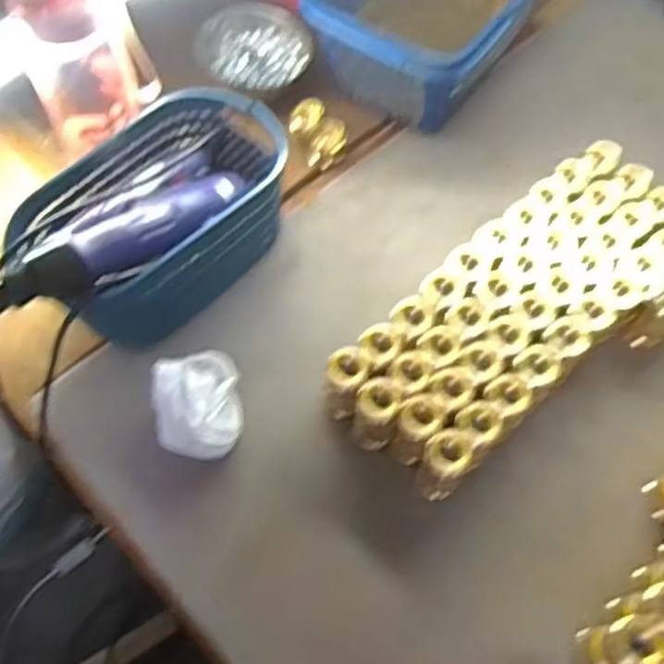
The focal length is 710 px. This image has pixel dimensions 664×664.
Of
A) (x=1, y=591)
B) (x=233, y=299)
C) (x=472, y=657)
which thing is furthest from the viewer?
(x=1, y=591)

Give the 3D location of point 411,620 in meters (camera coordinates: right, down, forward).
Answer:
(0.056, 0.203, 0.498)

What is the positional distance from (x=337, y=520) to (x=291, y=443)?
0.068 m

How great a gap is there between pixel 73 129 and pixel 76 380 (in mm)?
210

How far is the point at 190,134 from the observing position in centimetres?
63.2

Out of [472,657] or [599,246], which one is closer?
[472,657]

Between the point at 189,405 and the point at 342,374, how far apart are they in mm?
116

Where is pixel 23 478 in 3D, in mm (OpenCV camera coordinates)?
(-286, 136, 657)

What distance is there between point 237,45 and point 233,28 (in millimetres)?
17

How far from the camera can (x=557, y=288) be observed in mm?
560

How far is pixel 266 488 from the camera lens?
0.531 metres

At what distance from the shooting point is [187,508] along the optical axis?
52.5 centimetres

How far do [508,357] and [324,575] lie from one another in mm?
210

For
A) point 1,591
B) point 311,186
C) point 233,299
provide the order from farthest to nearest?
point 1,591 > point 311,186 > point 233,299

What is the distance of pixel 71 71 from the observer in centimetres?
59.6

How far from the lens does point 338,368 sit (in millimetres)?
526

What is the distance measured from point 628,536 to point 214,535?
1.009 feet

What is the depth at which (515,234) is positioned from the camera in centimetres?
58.1

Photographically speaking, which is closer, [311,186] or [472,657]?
[472,657]

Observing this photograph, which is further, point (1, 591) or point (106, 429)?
point (1, 591)

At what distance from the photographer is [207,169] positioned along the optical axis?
622 mm

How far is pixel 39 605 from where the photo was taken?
1.007 m

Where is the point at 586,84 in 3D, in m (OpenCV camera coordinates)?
(0.271, -0.263, 0.752)
